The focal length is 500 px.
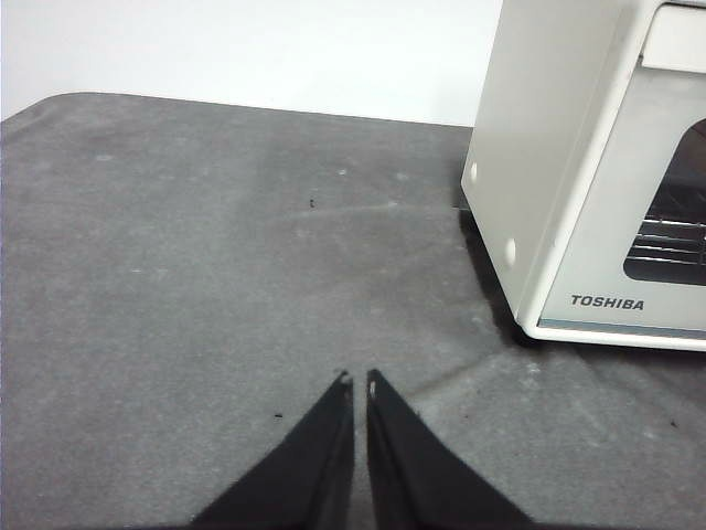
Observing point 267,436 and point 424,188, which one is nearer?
point 267,436

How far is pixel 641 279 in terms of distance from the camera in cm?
26.4

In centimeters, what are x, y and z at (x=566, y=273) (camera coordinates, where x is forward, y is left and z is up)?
(26.1, -10.7, -0.4)

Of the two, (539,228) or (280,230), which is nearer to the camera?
(539,228)

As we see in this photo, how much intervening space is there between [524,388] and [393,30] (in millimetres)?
501

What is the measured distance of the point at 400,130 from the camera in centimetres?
65.3

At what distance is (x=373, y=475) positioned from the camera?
0.104m

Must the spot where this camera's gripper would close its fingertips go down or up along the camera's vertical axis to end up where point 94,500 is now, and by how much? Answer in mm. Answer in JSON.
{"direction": "down", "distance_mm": 67}

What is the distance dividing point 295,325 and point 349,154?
0.998 ft

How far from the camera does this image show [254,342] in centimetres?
29.3

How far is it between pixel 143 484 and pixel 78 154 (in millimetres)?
392

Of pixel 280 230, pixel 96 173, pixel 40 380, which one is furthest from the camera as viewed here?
pixel 96 173

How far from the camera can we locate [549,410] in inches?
10.71

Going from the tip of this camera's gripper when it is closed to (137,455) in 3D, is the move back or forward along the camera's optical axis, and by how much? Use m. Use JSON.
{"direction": "forward", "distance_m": 0.102}

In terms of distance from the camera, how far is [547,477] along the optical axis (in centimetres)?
23.7

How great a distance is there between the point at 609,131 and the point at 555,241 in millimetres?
58

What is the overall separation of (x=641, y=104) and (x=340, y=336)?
0.195 meters

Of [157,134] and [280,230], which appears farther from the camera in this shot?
[157,134]

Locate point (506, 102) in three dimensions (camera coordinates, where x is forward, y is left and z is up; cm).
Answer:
(33.8, -9.8, 11.0)

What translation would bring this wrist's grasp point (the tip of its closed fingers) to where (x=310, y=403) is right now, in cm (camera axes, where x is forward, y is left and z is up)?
(13.6, 2.7, -4.2)

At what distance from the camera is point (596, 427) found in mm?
265

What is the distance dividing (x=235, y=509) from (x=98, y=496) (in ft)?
0.581

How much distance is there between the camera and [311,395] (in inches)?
10.39

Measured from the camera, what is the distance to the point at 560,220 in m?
0.246

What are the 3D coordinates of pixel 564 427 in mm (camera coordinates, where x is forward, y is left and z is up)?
(263, -106, -85)

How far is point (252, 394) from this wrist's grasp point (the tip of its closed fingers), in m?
0.154

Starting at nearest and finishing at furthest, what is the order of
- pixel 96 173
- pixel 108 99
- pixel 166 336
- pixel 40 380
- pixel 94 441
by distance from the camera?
1. pixel 94 441
2. pixel 40 380
3. pixel 166 336
4. pixel 96 173
5. pixel 108 99
